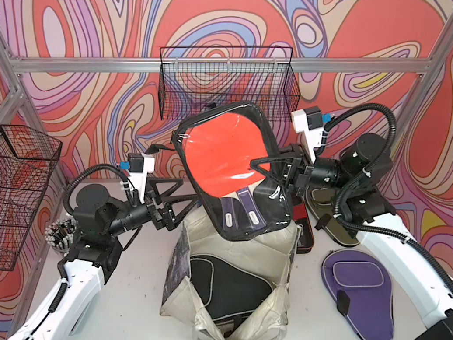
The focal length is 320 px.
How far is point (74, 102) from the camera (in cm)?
100.8
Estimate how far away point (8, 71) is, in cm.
89.1
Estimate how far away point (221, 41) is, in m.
0.893
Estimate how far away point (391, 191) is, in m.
1.140
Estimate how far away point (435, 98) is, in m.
0.929
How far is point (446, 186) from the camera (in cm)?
87.5
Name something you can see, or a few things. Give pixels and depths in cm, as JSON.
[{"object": "purple paddle case", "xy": [360, 287], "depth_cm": 91.8}]
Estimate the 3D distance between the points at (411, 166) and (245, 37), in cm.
66.2
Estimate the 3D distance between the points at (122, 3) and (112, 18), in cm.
4.6
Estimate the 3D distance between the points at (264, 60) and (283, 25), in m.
0.097
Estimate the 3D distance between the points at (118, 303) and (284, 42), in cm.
86.8
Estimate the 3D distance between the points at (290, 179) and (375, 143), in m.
0.146
